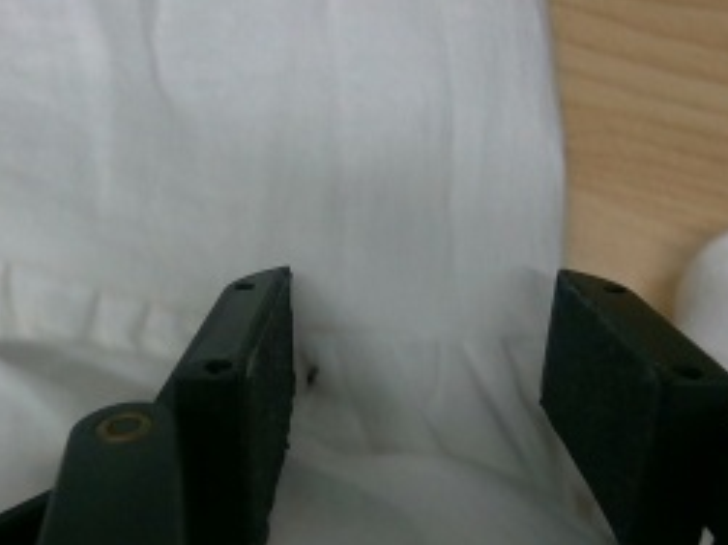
<question>Report the depth value at the spot at pixel column 413, row 201.</question>
<answer>around 12.1 cm</answer>
<question>Can you estimate how far the spot at pixel column 413, row 201 is from the spot at pixel column 529, row 433?</question>
<answer>around 4.7 cm</answer>
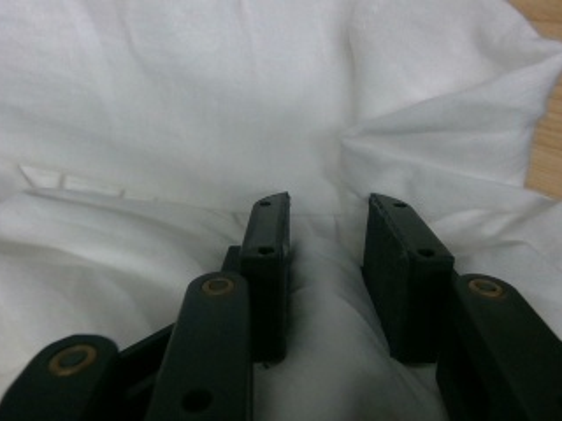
<question>Report the depth value at the spot at pixel column 396, row 376.</question>
<answer>around 7.9 cm</answer>
<question>Can you estimate how far the spot at pixel column 139, row 253 is from the spot at pixel column 396, row 376?</question>
<answer>around 6.8 cm</answer>
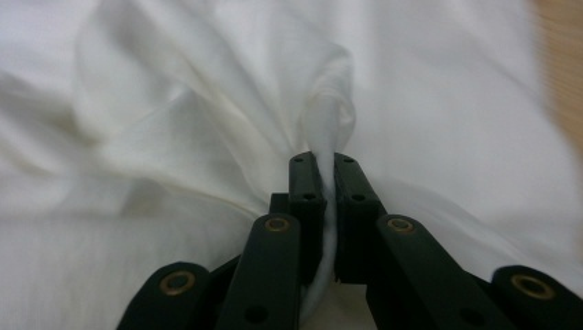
<question>Report the depth value at the spot at pixel column 392, row 18.</question>
<answer>around 17.9 cm</answer>
<question>Can you estimate how far the spot at pixel column 392, row 18 is from the spot at pixel column 315, row 283?</question>
<answer>around 16.6 cm</answer>
